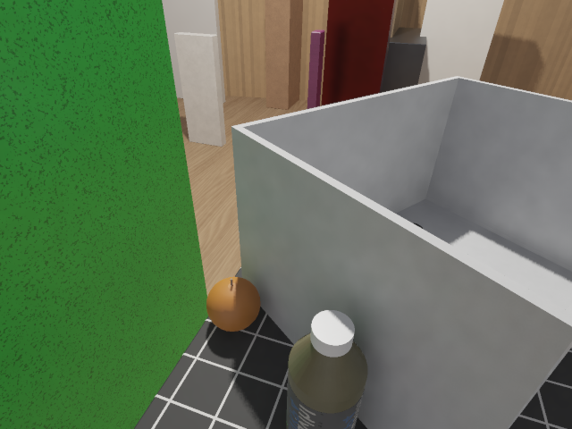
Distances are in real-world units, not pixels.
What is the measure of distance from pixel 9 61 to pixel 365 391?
0.60 metres

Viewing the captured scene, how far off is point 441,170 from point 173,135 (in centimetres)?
60.9

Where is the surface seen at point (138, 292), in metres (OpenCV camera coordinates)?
(-0.355, 0.189, 0.851)

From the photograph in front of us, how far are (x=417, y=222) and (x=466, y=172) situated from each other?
112 millimetres

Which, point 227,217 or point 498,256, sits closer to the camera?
point 498,256

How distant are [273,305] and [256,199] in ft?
0.43

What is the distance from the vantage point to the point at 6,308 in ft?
1.78

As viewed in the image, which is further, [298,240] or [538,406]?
[538,406]

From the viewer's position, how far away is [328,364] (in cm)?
24.4

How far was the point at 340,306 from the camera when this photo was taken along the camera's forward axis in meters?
0.29

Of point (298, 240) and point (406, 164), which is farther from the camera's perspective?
point (406, 164)

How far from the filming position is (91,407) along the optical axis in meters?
0.77

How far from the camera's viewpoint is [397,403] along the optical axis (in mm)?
274

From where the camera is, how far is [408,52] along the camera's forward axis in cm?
218.6

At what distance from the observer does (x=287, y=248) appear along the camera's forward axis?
0.34 metres

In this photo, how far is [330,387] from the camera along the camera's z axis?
24.4cm

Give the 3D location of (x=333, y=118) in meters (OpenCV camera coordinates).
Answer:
(0.057, -0.114, 0.417)
